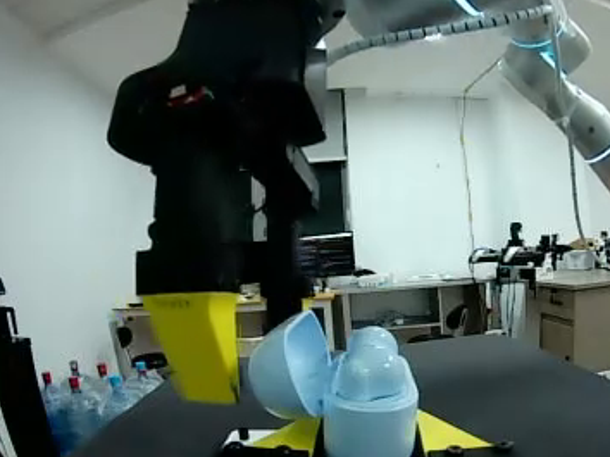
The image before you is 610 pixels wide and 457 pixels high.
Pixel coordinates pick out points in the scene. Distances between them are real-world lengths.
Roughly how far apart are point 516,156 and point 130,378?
10.394ft

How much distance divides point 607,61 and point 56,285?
13.711 ft

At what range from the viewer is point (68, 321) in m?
1.895

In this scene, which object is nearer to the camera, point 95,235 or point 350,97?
point 95,235

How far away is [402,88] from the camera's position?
2.935 m

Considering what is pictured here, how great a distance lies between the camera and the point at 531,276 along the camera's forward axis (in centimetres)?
179.3

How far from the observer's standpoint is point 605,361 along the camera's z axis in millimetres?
1343

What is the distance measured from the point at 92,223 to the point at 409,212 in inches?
95.74

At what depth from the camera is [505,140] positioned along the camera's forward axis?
2702mm

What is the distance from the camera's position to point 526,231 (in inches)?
100.86

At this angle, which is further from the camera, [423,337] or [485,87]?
[485,87]

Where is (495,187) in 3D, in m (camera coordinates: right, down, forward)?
(1.573, -0.387, 2.739)

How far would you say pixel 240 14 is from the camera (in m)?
0.150

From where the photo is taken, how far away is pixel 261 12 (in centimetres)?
15.0

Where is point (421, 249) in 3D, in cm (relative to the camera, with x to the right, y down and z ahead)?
(91.4, 15.5, 276.0)

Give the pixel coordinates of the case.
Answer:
(357,404)

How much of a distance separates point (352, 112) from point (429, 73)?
745 millimetres

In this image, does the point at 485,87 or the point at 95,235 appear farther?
the point at 485,87
